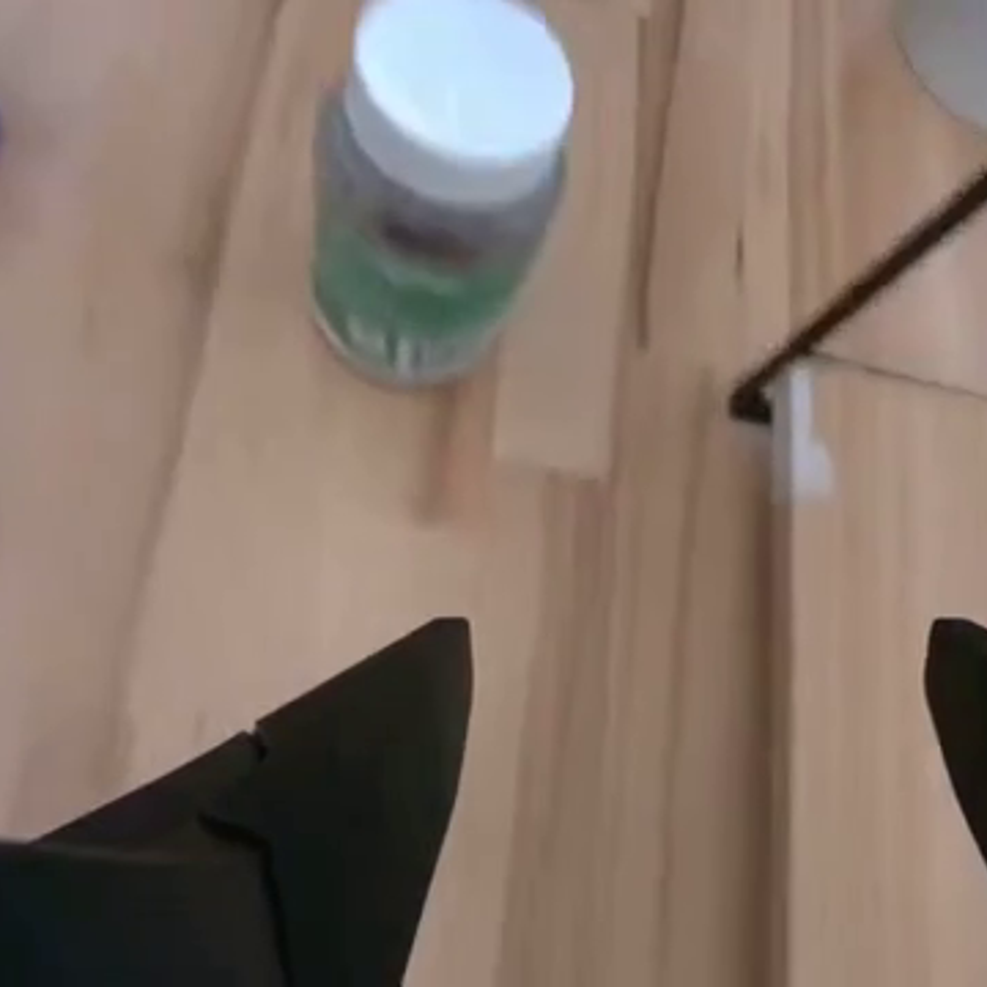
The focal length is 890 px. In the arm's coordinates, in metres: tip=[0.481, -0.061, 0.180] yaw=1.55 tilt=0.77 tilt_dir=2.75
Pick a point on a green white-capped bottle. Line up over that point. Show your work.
Green white-capped bottle: at (442, 127)
Going straight down, the gripper lands at: (464, 746)
Error right in the picture ~ -0.034 m
Error up in the picture ~ 0.121 m
Picture right, in the arm's axes = (cos(yaw), sin(yaw)) = (cos(1.55), sin(1.55)) = (0.021, 1.000)
Picture up, in the arm's axes = (-sin(yaw), cos(yaw)) = (-1.000, 0.021)
Move = error right * picture right + error up * picture up = -0.034 * (0.021, 1.000) + 0.121 * (-1.000, 0.021) = (-0.122, -0.031) m
New position = tip + move = (0.481, -0.061) + (-0.122, -0.031) = (0.359, -0.092) m
Distance to move = sqrt((-0.122)**2 + (-0.031)**2) = 0.126 m
Lined up to begin with (within 0.02 m)? 0.126 >= 0.02, so no
